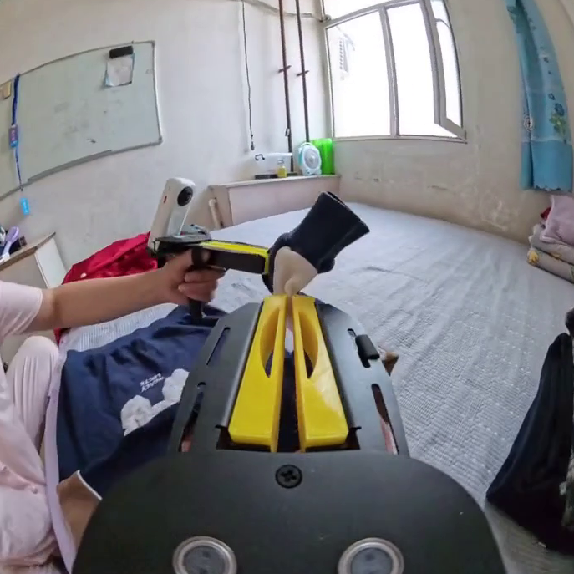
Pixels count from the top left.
Q: For this image, determine the depth of point 153,138.
A) 175 centimetres
B) 121 centimetres
C) 253 centimetres
D) 83 centimetres
A: B)
Q: For this image, determine the depth of point 437,306.
A) 28 centimetres
B) 14 centimetres
C) 55 centimetres
A: C)
Q: For this image, determine the depth of point 385,144.
A) 157 centimetres
B) 539 centimetres
C) 291 centimetres
D) 997 centimetres
A: A)
Q: For this image, determine the depth of point 101,245.
A) 124 centimetres
B) 70 centimetres
A: A)
